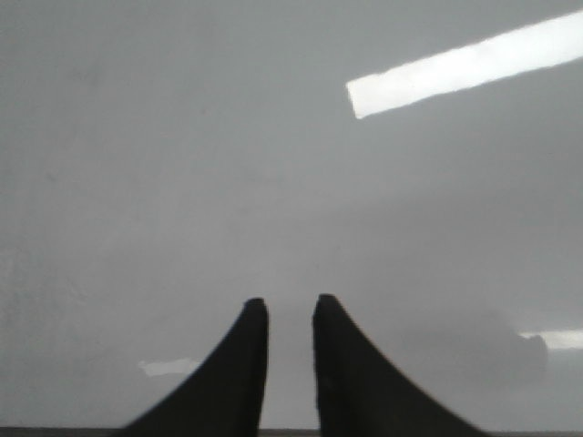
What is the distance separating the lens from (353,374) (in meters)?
0.08

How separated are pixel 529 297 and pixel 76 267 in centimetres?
30.7

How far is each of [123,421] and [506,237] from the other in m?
0.27

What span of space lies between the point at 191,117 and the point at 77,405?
0.725ft

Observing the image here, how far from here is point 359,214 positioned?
27.1 centimetres

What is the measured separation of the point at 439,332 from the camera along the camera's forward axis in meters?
0.25

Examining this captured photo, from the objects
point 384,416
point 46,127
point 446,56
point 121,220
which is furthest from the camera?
point 46,127

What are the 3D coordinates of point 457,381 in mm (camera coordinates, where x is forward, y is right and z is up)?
(242, 87, -93)

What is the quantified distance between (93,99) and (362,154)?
226 millimetres

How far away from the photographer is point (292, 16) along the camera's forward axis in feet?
1.02

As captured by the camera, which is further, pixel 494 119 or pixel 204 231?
pixel 204 231

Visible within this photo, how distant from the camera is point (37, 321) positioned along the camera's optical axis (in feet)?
1.13

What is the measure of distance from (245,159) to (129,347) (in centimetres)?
15.4

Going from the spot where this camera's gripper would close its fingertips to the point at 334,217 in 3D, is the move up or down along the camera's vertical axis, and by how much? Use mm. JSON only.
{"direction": "up", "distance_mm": 27}

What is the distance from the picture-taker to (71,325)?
1.095 feet

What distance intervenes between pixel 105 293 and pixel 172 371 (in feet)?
0.26

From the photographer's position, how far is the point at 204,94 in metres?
0.33

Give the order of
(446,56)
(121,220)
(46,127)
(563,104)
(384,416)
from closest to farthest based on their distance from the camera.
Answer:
1. (384,416)
2. (563,104)
3. (446,56)
4. (121,220)
5. (46,127)

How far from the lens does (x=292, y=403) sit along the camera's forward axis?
274 mm

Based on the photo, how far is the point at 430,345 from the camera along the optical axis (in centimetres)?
24.9

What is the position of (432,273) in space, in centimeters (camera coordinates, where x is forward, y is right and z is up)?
(25.3, 7.7, -3.7)

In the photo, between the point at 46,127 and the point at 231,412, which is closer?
the point at 231,412

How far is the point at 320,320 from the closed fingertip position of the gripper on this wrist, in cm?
1.8

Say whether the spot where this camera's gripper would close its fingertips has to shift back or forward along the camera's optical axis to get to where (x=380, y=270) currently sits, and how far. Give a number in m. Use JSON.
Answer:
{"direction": "forward", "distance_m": 0.145}

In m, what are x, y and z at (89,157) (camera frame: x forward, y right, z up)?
(0.353, -0.162, 0.041)

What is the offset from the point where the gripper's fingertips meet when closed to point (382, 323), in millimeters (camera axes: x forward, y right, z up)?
(142, 50, -35)
